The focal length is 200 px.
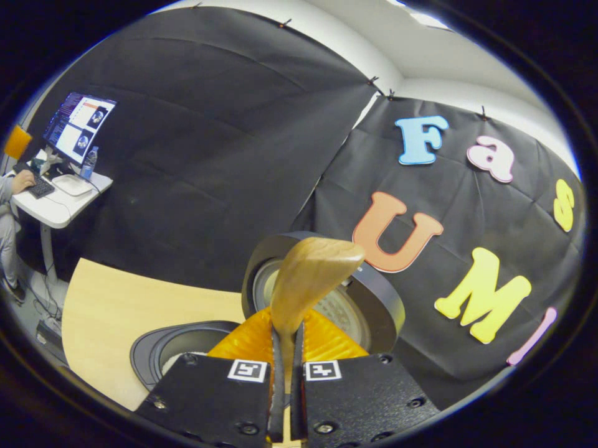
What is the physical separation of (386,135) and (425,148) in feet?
0.688

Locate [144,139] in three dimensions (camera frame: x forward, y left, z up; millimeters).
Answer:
(697, 767, 502)

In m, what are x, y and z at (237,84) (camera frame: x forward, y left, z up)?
(0.841, 0.334, 0.923)

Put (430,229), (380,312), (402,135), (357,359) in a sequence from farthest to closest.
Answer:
(402,135), (430,229), (380,312), (357,359)

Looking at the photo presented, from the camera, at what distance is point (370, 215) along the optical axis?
2.472 feet

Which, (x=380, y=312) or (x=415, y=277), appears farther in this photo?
(x=415, y=277)

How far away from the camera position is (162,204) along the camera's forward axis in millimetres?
964

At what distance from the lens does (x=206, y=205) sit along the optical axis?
965mm

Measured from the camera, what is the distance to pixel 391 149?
781mm

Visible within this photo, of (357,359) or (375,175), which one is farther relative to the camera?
(375,175)

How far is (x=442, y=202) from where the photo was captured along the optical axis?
62.8 centimetres

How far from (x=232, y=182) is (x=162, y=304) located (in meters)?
0.730

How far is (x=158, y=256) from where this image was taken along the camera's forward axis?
97.1 centimetres

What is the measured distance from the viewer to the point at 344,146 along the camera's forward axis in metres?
0.912

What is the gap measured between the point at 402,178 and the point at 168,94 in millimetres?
1213

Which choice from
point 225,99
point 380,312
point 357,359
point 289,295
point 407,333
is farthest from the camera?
point 225,99

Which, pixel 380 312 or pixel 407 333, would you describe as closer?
pixel 380 312

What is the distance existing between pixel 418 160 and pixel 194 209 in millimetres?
1129

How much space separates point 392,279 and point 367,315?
591 mm

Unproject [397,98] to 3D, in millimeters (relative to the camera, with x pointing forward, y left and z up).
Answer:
(805, -573, 797)

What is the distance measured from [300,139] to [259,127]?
256mm

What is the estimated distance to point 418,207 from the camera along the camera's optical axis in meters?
0.676

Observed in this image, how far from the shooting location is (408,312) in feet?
1.857
